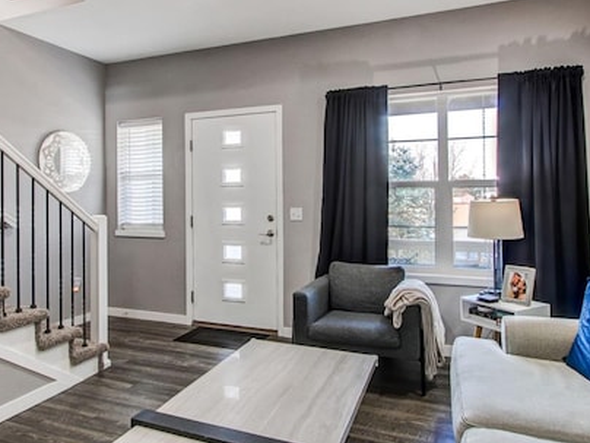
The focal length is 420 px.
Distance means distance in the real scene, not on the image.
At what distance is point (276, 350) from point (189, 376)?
1.02 meters

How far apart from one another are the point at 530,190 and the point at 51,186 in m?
3.36

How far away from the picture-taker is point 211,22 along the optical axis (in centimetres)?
342

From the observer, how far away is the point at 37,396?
2669 mm

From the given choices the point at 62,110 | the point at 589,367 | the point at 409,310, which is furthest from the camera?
the point at 62,110

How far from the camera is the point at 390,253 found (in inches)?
144

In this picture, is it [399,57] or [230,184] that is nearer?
[399,57]

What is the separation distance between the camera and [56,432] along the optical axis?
7.78 feet

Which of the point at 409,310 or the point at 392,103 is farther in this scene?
the point at 392,103

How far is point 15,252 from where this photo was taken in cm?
358

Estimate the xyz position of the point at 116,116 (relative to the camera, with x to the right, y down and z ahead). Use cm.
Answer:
(-195, -115, 448)

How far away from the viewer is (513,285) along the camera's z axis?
288 centimetres

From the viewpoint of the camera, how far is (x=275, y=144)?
388 cm

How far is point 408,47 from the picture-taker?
3.41 metres

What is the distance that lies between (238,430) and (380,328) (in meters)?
1.55

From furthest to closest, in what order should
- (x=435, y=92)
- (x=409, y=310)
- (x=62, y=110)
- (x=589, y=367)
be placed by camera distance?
1. (x=62, y=110)
2. (x=435, y=92)
3. (x=409, y=310)
4. (x=589, y=367)

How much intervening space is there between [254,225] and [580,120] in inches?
106

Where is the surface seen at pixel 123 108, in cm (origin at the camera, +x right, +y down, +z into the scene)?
(-186, -122, 444)

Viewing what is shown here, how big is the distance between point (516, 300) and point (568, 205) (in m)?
0.78

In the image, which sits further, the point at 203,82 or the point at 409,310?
the point at 203,82

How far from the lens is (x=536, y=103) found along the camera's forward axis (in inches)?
120

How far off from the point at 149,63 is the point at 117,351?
9.33 ft

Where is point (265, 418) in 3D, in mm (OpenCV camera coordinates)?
(-117, 748, 1671)
